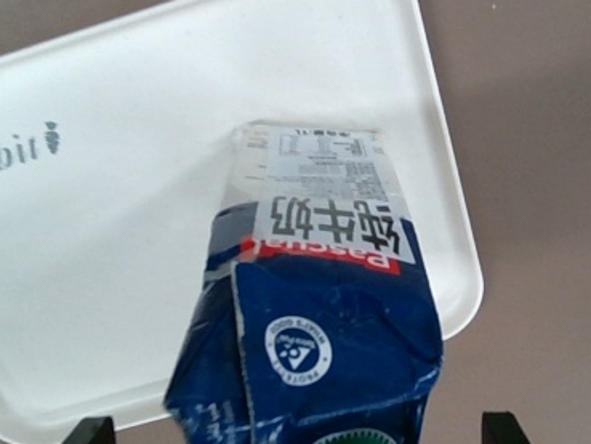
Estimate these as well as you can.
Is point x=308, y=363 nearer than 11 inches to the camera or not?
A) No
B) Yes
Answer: B) Yes
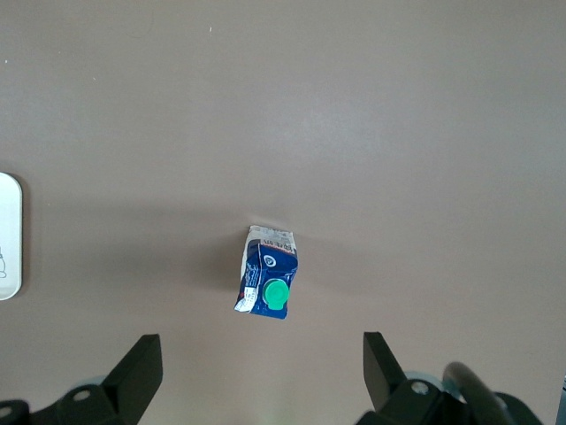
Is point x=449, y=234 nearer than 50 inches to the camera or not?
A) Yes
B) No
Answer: A) Yes
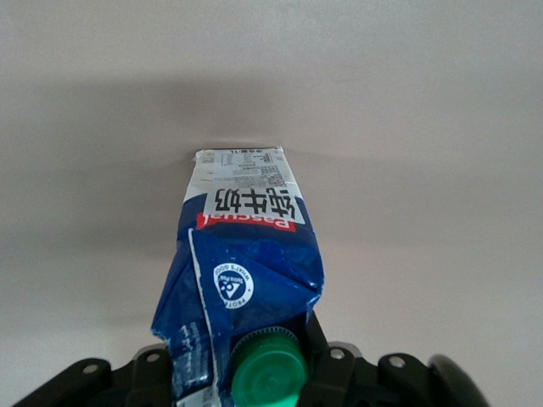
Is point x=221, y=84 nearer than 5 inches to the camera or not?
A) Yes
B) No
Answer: B) No
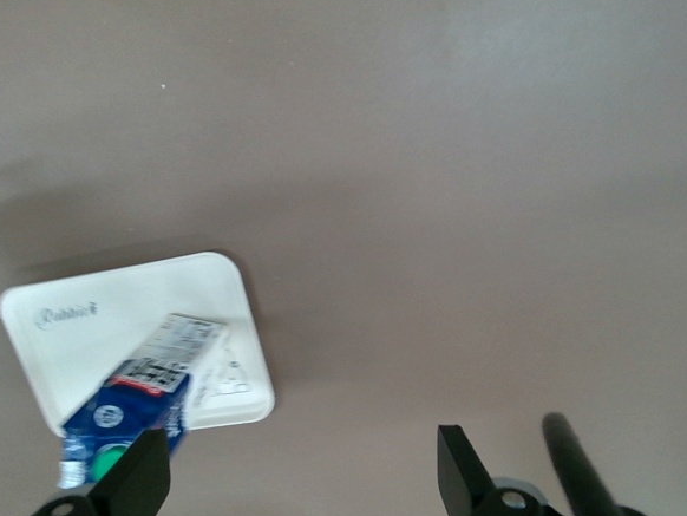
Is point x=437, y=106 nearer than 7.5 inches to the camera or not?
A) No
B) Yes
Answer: A) No
